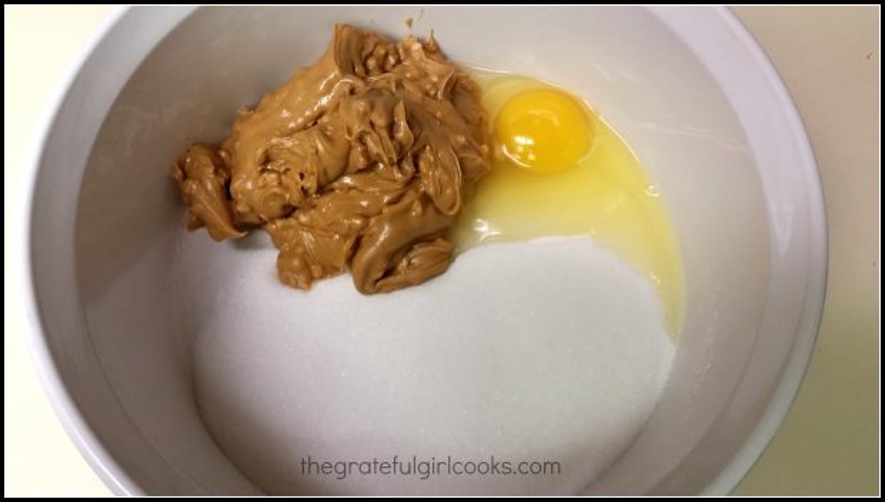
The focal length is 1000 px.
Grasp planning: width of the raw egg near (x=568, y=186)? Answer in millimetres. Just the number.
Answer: 71
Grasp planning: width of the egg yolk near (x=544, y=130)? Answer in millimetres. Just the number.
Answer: 37
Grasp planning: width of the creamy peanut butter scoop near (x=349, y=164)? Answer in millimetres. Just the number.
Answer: 112
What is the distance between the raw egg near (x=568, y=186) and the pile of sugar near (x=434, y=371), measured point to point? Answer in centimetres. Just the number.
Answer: 8.8
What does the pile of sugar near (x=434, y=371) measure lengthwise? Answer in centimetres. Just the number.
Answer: 16.8
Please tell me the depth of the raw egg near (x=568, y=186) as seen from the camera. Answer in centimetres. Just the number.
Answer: 38.0
